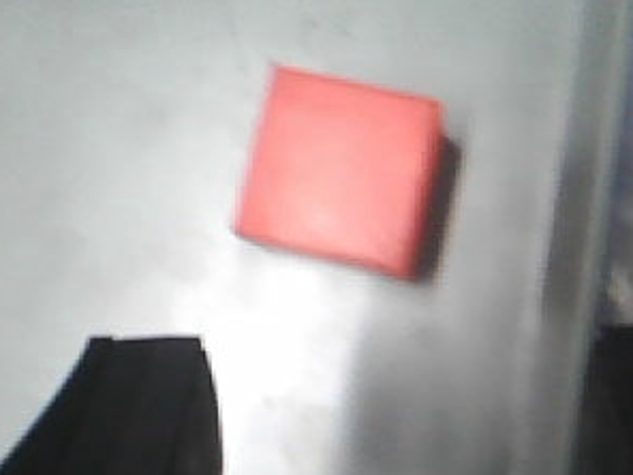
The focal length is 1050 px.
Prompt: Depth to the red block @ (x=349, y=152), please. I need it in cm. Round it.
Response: around 21 centimetres

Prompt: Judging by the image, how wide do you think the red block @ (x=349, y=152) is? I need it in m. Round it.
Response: around 0.04 metres

